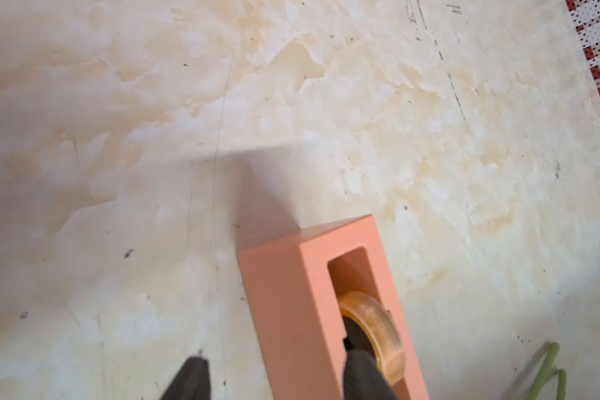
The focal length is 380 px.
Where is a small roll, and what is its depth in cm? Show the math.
Pixel: (371, 328)
Endpoints: (352, 348), (396, 326)
Size in the image = √((396 − 352)² + (348 − 326)²) = 49 px
Real size ≈ 1.9 cm
Distance from the camera = focal length × real size / size in the image = 380 × 1.9 / 49 = 14.7 cm
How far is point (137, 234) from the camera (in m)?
0.169
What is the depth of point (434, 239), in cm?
27.0
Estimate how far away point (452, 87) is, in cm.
33.1
